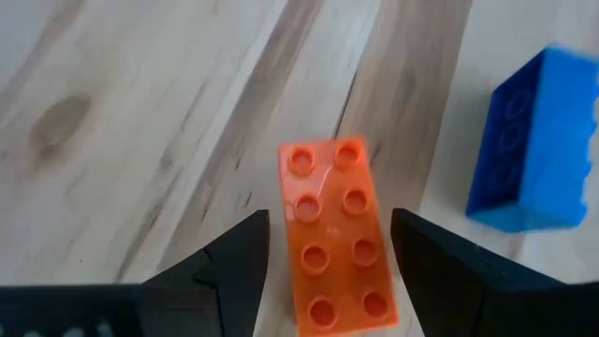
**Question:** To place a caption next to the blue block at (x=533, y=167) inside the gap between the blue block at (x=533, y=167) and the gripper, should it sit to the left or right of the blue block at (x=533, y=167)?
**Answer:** Left.

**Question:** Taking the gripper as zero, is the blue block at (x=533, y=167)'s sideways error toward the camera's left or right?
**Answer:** Right.

